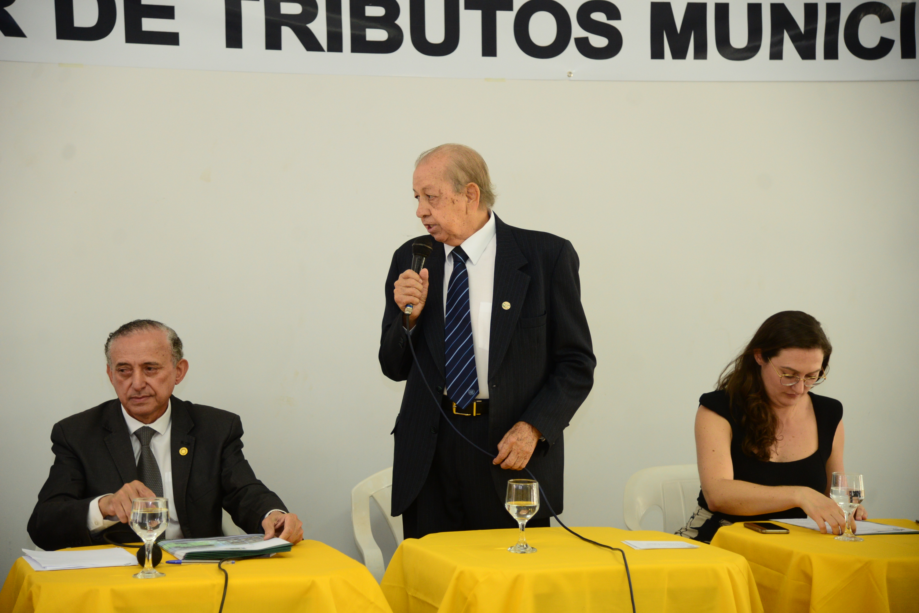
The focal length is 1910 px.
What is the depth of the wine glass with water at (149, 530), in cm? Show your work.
Edges: (149, 497), (149, 578)
True size ≈ 17.1 cm
Size in the image = 578 - 497 = 81 px
Depth = focal length × true size / size in the image = 1910 × 17.1 / 81 = 403.2 cm
